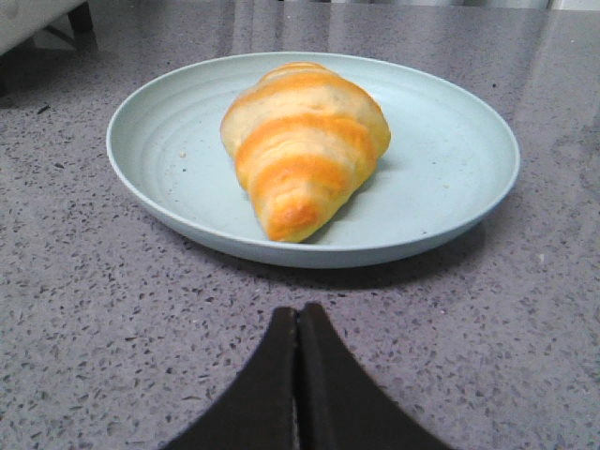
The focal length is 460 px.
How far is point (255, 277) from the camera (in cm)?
18.3
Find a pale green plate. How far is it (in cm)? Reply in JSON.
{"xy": [450, 201], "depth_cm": 22.2}
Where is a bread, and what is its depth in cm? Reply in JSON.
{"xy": [305, 144], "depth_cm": 19.6}
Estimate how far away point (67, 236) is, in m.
0.198
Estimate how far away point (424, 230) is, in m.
0.206
